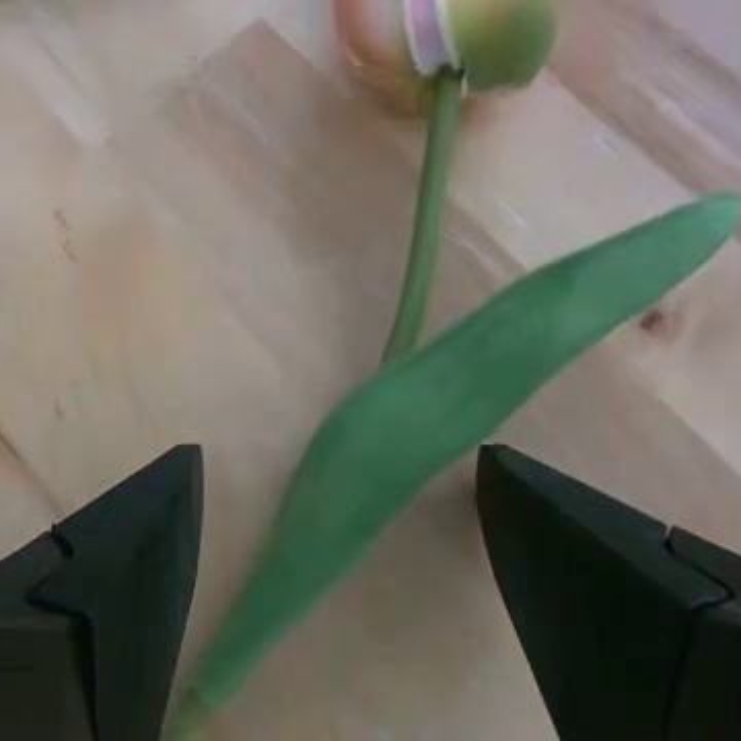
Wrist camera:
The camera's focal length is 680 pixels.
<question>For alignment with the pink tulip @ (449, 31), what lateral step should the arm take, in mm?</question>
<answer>13 to the right</answer>
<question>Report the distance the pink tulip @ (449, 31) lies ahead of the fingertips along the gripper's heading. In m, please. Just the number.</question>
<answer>0.019</answer>
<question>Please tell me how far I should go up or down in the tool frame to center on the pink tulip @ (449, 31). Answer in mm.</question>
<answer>67 up</answer>
